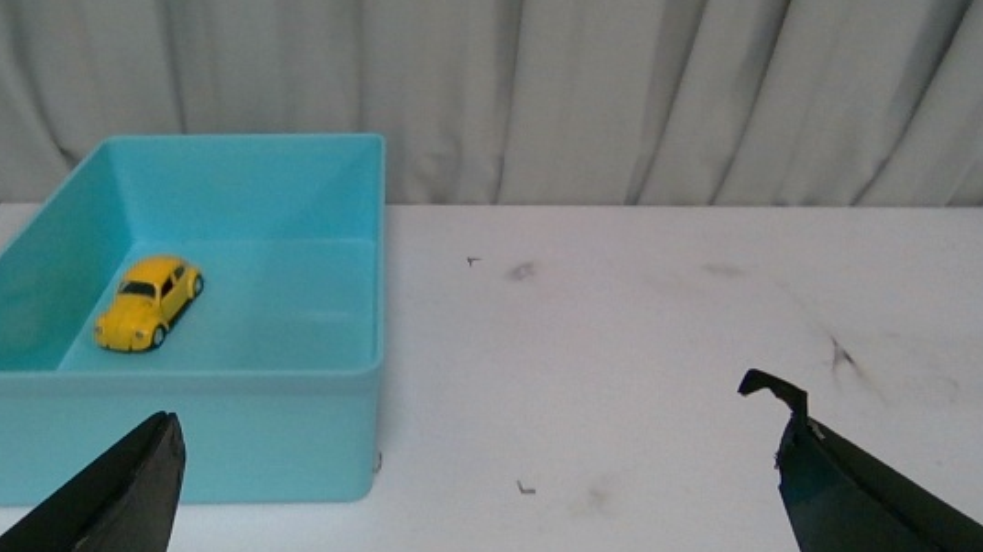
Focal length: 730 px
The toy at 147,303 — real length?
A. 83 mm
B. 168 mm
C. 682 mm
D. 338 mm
A. 83 mm
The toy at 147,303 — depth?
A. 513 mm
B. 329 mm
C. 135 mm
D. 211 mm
A. 513 mm
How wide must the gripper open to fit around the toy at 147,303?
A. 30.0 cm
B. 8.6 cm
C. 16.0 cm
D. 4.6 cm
D. 4.6 cm
